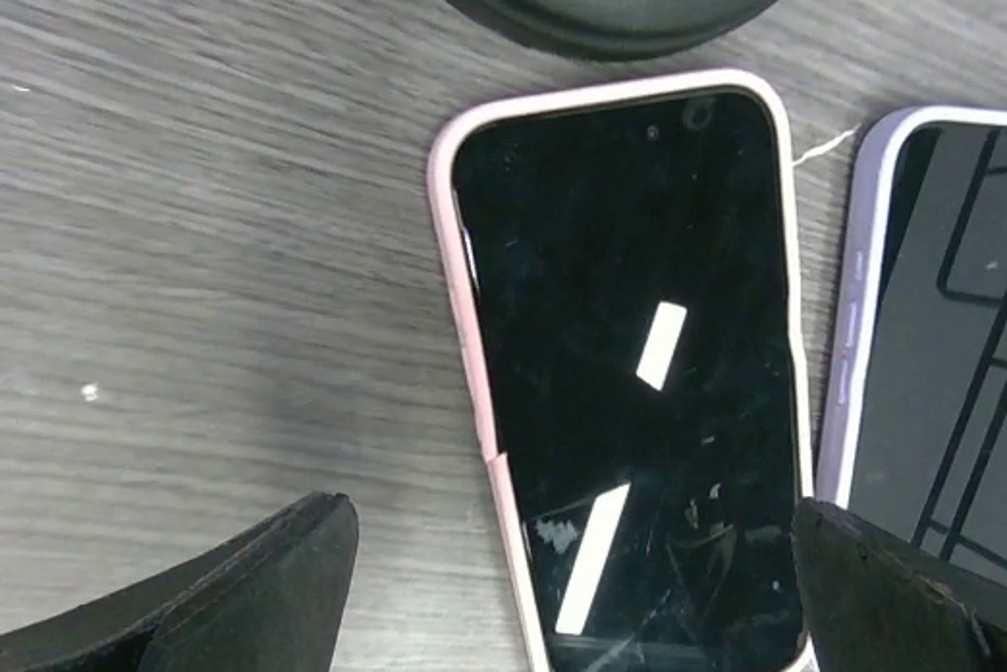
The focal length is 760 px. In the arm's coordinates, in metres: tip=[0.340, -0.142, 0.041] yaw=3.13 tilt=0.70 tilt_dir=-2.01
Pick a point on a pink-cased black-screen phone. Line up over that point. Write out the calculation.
Pink-cased black-screen phone: at (627, 383)
Spot straight below the gripper: (545, 486)
Gap right in the picture ≈ 0.019 m
Gap up in the picture ≈ 0.022 m
Picture right, in the arm's axes = (cos(yaw), sin(yaw)) = (cos(3.13), sin(3.13)) = (-1.000, 0.012)
Picture up, in the arm's axes = (-sin(yaw), cos(yaw)) = (-0.012, -1.000)
Move = gap right * picture right + gap up * picture up = 0.019 * (-1.000, 0.012) + 0.022 * (-0.012, -1.000) = (-0.019, -0.022) m
New position = tip + move = (0.340, -0.142) + (-0.019, -0.022) = (0.321, -0.164) m
Distance to move = sqrt((-0.019)^2 + (-0.022)^2) = 0.029 m
Lined up before moving (within 0.02 m)? 0.029 >= 0.02, so no
